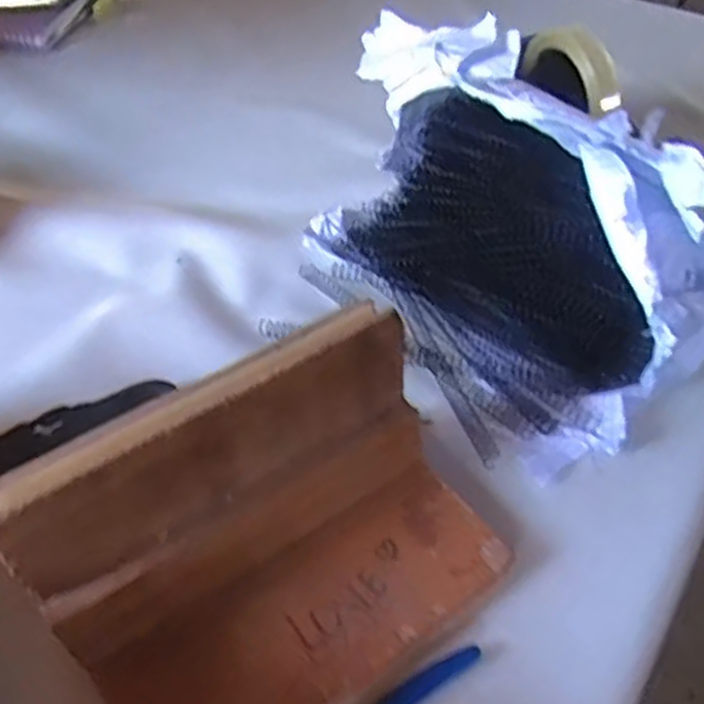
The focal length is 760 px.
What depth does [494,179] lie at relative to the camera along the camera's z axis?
515 millimetres

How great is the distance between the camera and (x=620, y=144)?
1.314 ft

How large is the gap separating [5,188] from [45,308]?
0.15m

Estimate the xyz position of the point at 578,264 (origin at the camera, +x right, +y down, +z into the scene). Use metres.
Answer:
(0.144, -0.055, 0.478)

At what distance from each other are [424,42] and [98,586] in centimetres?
41.4

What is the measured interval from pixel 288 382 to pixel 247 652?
138 millimetres

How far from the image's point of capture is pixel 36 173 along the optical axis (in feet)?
2.26

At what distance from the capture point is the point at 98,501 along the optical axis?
1.101 ft

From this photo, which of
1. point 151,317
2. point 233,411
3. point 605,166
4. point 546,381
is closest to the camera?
point 233,411

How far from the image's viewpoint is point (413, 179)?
0.57 metres

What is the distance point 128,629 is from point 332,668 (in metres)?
0.10

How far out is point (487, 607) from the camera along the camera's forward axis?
0.40 metres

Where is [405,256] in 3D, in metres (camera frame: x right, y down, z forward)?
(0.039, -0.069, 0.561)

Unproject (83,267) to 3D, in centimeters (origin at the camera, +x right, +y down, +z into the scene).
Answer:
(-20.3, -6.4, 60.6)

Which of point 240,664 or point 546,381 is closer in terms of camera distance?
point 240,664

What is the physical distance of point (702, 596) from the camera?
3.892ft

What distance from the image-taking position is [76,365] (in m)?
0.54

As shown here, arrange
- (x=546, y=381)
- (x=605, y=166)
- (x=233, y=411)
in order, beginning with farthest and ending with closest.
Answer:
(x=546, y=381) → (x=605, y=166) → (x=233, y=411)

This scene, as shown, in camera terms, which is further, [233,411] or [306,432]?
[306,432]

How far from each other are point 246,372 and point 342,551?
0.12 metres

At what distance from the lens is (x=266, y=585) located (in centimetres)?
40.5

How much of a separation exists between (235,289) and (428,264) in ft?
0.48

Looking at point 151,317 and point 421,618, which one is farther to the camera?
point 151,317
